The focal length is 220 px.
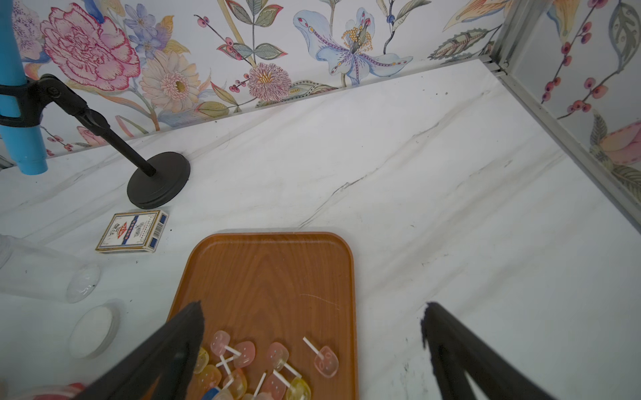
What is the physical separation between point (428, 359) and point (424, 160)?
0.770 ft

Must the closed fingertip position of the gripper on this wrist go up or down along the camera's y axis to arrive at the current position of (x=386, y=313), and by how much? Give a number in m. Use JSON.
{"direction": "down", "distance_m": 0.071}

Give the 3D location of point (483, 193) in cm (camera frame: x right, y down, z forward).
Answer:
(22.1, 0.3, 29.0)

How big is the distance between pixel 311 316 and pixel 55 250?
1.490 ft

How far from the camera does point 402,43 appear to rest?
43.0 centimetres

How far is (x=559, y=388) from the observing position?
190 millimetres

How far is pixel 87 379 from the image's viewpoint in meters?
0.26

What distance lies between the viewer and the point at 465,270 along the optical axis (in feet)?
0.81

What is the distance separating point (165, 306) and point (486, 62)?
680 millimetres

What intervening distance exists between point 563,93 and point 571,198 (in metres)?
0.20

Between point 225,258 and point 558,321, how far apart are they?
0.37 metres

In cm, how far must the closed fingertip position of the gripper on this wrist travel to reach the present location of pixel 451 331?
5.1

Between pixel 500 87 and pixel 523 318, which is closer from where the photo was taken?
pixel 523 318

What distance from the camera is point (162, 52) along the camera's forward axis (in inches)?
15.98

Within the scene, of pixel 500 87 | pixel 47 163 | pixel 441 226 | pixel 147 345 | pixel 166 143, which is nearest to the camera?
pixel 147 345

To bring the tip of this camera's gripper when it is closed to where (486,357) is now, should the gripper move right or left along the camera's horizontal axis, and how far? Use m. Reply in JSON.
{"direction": "right", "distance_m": 0.050}

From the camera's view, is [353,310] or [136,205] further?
[136,205]

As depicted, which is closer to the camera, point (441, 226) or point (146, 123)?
point (441, 226)

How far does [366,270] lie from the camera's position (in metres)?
0.27

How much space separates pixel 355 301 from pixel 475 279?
0.13 meters

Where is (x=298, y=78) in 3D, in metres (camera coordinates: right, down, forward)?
(-0.031, -0.219, 0.465)

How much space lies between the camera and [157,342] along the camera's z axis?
71mm

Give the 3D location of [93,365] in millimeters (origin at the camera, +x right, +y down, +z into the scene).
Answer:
(-264, 195, 269)

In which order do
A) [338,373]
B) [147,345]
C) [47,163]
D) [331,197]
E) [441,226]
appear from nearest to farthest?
[147,345], [338,373], [441,226], [331,197], [47,163]

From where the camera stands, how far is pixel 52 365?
27.9 centimetres

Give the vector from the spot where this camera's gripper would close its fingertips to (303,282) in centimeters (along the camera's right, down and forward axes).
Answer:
(-1.2, 5.1, 17.5)

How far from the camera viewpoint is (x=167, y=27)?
0.38 metres
